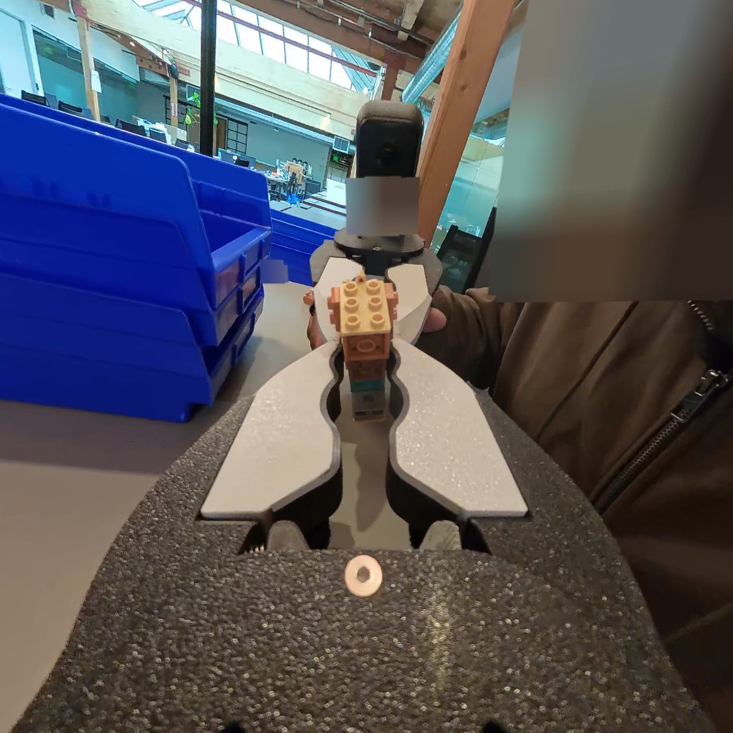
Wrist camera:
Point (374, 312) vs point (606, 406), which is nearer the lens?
Point (374, 312)
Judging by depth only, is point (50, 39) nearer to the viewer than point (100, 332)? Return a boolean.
False
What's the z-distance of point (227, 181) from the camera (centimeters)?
Approx. 32.5cm
